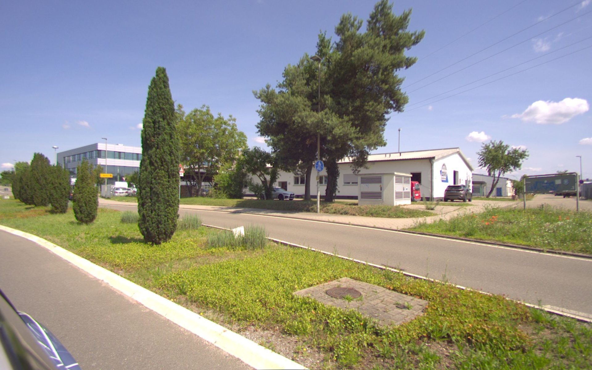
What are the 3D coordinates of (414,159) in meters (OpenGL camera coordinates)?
(12.08, 2.31, -30.11)

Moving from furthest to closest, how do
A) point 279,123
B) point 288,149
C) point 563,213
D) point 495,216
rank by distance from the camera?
1. point 279,123
2. point 288,149
3. point 495,216
4. point 563,213

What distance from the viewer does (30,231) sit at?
10994 mm

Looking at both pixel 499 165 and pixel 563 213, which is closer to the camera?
pixel 563 213

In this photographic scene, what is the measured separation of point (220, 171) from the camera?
30.2m

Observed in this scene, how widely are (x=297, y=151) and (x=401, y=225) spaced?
828cm

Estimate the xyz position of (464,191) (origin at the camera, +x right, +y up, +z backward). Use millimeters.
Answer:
(16071, -633, -28589)

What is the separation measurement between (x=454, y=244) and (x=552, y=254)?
1.91 metres

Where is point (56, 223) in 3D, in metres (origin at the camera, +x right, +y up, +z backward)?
(-9.85, -1.61, -12.89)

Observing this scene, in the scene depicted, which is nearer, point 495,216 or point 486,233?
point 486,233

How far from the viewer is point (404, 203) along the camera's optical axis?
55.3ft

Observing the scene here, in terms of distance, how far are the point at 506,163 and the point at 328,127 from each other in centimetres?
3596

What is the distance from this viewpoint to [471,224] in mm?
9030

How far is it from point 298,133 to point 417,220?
7.80 metres

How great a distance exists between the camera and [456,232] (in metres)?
8.91

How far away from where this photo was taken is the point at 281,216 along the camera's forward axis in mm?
15169

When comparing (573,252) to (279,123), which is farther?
(279,123)

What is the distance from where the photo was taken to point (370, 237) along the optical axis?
9.19m

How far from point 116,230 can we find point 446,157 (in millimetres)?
32681

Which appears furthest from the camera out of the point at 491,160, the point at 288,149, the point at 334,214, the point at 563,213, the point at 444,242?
the point at 491,160

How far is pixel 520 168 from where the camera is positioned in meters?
38.9

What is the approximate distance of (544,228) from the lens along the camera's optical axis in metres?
8.02

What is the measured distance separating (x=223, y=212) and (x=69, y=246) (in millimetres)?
11381
